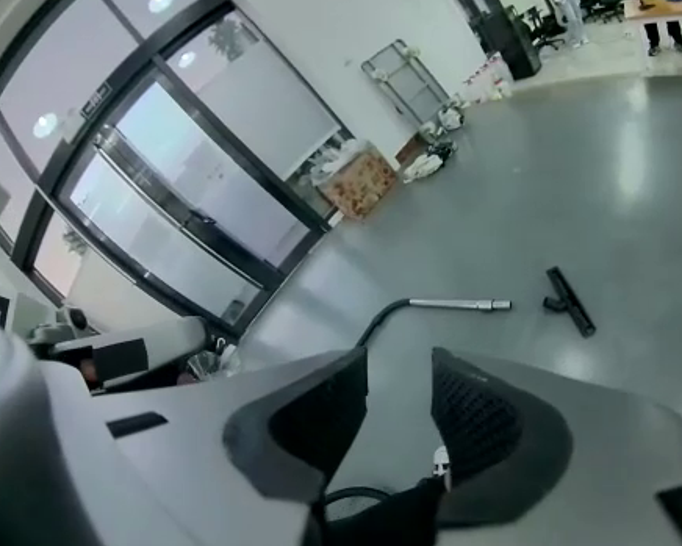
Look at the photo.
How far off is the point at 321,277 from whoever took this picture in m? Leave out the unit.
2.04
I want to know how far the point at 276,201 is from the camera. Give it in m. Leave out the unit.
2.32
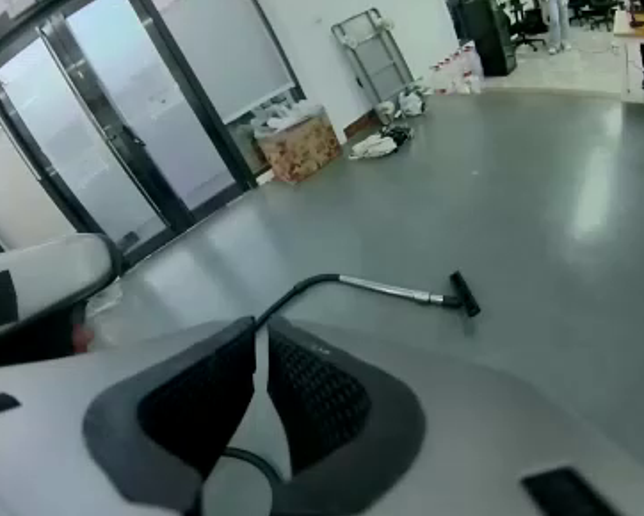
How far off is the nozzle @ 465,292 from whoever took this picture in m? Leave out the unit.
0.98
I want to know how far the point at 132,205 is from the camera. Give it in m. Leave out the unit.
2.00
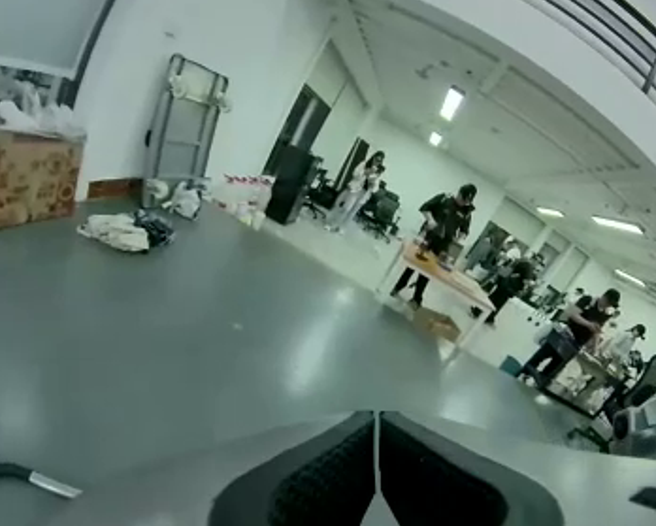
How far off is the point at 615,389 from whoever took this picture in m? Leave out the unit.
1.70
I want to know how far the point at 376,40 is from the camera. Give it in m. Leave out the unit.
3.20
